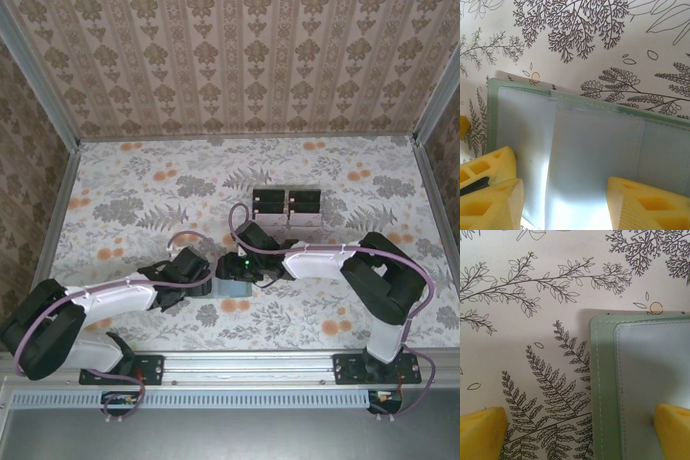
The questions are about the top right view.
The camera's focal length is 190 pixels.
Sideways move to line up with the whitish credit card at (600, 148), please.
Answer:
18 mm to the right.
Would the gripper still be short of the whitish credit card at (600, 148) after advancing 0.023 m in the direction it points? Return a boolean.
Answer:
False
